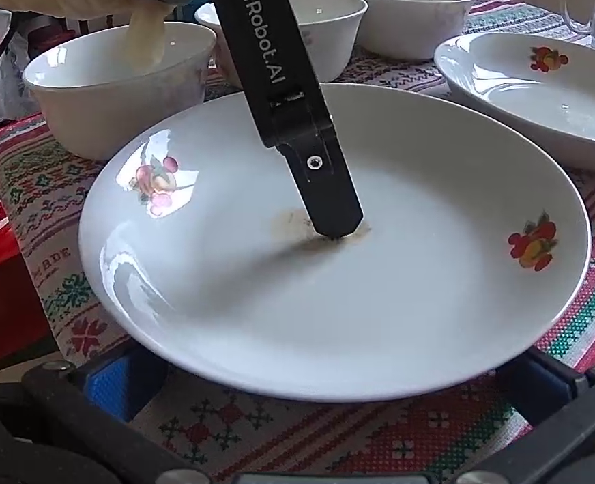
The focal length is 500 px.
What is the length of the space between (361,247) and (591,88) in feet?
0.855

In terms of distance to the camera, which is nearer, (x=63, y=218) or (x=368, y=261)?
(x=368, y=261)

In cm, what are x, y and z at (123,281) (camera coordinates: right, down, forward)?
(-4.8, 1.1, 13.6)

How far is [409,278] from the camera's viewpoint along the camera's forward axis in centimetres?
16.2

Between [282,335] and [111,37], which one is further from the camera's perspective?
[111,37]

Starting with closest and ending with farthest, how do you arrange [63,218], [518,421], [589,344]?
[518,421], [589,344], [63,218]

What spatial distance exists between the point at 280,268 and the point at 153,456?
10.5 cm

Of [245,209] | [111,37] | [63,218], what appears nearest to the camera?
[245,209]

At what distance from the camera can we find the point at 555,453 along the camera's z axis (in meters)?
0.062

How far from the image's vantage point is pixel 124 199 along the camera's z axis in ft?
0.529

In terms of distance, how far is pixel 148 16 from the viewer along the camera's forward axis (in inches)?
6.83

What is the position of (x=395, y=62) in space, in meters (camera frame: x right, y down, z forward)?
(0.072, -0.133, 0.357)

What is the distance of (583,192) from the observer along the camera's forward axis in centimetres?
22.5

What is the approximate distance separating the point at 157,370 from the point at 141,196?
0.065 meters

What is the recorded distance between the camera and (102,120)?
222 millimetres

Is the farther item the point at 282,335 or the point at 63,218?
the point at 63,218

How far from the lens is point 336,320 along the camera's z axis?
5.93 inches

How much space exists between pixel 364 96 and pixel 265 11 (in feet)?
0.296

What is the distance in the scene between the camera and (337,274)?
165 mm

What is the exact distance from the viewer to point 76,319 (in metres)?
0.173

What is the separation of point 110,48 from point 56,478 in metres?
0.288

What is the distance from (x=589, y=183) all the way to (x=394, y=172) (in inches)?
4.59

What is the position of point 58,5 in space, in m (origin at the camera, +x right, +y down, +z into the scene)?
(-0.094, -0.089, 0.165)
